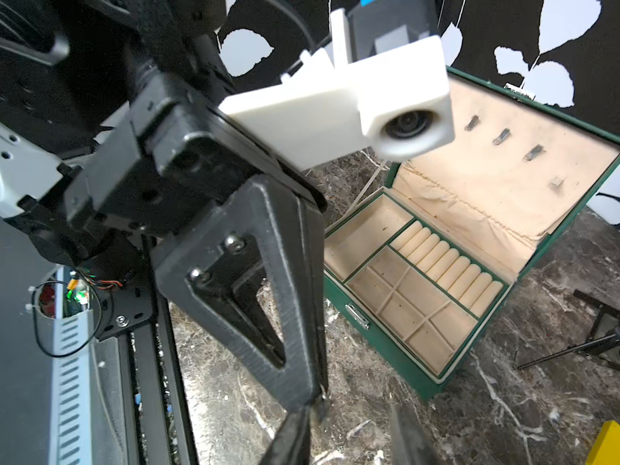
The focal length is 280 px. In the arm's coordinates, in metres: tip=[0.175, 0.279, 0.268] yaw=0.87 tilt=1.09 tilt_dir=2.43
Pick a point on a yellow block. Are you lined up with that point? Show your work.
Yellow block: at (615, 448)
Where the gripper would land, going straight down: (343, 457)
Offset right in the picture ≈ 0.297 m
Offset up in the picture ≈ 0.009 m
Picture right, in the arm's axes = (cos(yaw), sin(yaw)) = (cos(0.87), sin(0.87)) = (0.645, 0.764)
Picture up, in the arm's axes = (-sin(yaw), cos(yaw)) = (-0.764, 0.645)
Move = offset right * picture right + offset up * picture up = 0.297 * (0.645, 0.764) + 0.009 * (-0.764, 0.645) = (0.185, 0.233) m
New position = tip + move = (0.175, 0.279) + (0.185, 0.233) = (0.360, 0.512) m
Distance to move = sqrt(0.185^2 + 0.233^2) = 0.298 m
Lined up (within 0.02 m)? 0.298 >= 0.02, so no
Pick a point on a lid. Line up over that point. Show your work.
Lid: at (498, 184)
Where the gripper would land, going straight down: (343, 457)
Offset right in the picture ≈ 0.181 m
Offset up in the picture ≈ 0.247 m
Picture right, in the arm's axes = (cos(yaw), sin(yaw)) = (cos(0.87), sin(0.87)) = (0.645, 0.764)
Picture up, in the arm's axes = (-sin(yaw), cos(yaw)) = (-0.764, 0.645)
Move = offset right * picture right + offset up * picture up = 0.181 * (0.645, 0.764) + 0.247 * (-0.764, 0.645) = (-0.072, 0.298) m
New position = tip + move = (0.175, 0.279) + (-0.072, 0.298) = (0.103, 0.577) m
Distance to move = sqrt((-0.072)^2 + 0.298^2) = 0.307 m
Lined up already (within 0.02 m)? 0.307 >= 0.02, so no
